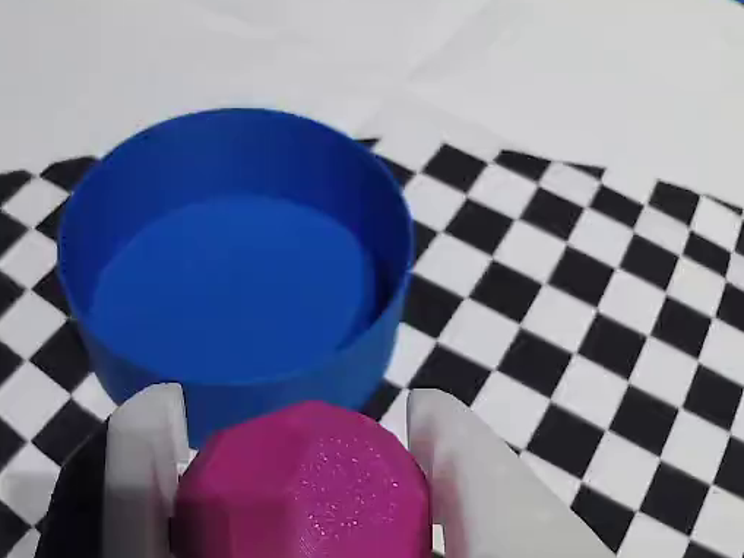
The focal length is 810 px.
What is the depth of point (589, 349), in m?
0.247
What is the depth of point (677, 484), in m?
0.215
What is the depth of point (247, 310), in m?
0.254
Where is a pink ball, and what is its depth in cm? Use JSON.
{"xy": [303, 523], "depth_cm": 9.0}
